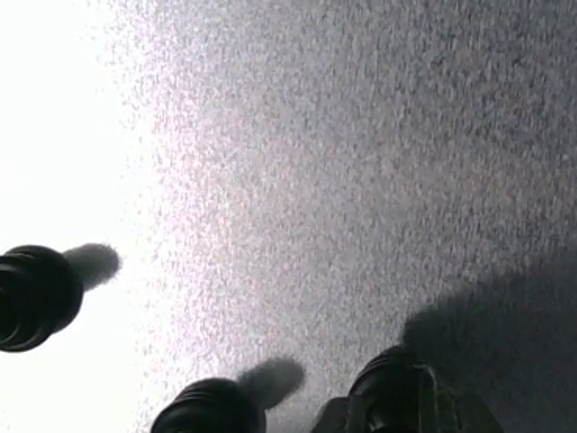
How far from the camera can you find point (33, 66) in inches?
4.37

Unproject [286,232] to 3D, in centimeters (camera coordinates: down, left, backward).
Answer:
(0.2, 0.0, -10.8)

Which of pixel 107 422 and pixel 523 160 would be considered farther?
pixel 107 422

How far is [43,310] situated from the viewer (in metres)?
0.110

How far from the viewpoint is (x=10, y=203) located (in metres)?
0.116

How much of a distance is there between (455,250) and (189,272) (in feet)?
0.141

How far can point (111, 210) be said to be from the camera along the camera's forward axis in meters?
0.113

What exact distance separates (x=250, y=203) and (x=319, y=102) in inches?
0.76

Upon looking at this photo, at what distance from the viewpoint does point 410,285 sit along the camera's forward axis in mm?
105

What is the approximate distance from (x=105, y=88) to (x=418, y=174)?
1.99 inches

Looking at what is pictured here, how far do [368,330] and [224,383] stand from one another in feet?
0.085

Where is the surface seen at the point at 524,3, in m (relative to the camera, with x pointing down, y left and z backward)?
(-0.031, -0.035, -0.094)

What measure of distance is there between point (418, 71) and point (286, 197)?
0.093 ft

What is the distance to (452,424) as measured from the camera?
7.9 centimetres

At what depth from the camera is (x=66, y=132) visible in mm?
112

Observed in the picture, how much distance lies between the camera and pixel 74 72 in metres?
0.110

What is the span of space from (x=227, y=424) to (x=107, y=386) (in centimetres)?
2.3

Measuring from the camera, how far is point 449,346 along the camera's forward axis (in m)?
0.106

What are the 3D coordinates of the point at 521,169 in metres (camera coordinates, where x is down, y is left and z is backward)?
(-0.007, -0.035, -0.098)

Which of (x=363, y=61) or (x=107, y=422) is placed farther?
(x=107, y=422)
